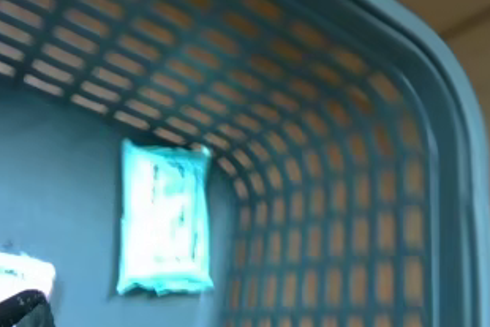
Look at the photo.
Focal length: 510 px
<question>Planning a pinch grasp: is the pale green wipes pack at column 166, row 229 narrower than the 5.7 inches finger gap? Format: JSON</question>
<answer>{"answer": true}</answer>
<question>Length of the pale green wipes pack at column 166, row 229? (in inches) A rough figure will do. Format: JSON</question>
<answer>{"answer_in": 5}</answer>
<question>Camera distance of the pale green wipes pack at column 166, row 229? (in inches) A rough figure will do. Format: JSON</question>
<answer>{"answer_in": 16}</answer>
